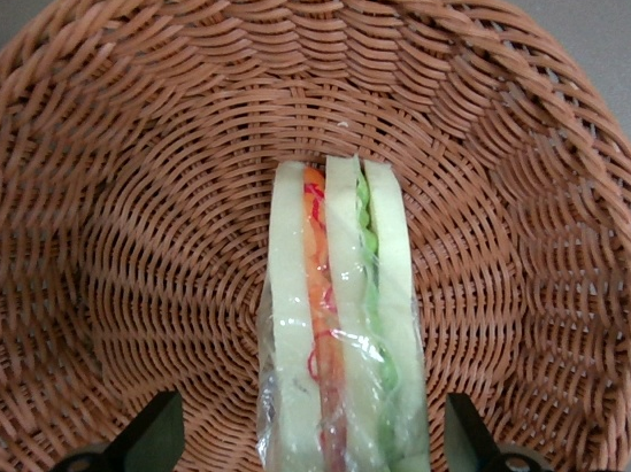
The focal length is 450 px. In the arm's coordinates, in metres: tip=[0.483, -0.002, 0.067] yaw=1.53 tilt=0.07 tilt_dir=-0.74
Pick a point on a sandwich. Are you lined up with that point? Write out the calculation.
Sandwich: at (341, 355)
Spot straight below the gripper: (317, 400)
Offset right in the image ≈ 0.011 m
Offset up in the image ≈ 0.028 m
Image right, in the arm's axes = (cos(yaw), sin(yaw)) = (cos(1.53), sin(1.53)) = (0.041, 0.999)
Image up, in the arm's axes = (-sin(yaw), cos(yaw)) = (-0.999, 0.041)
Move = offset right · image right + offset up · image up = 0.011 · (0.041, 0.999) + 0.028 · (-0.999, 0.041) = (-0.028, 0.012) m
Target = tip + move = (0.483, -0.002) + (-0.028, 0.012) = (0.455, 0.010) m
Distance to move = √((-0.028)² + 0.012²) = 0.030 m
Lined up (within 0.02 m)? 0.030 ≥ 0.02, so no
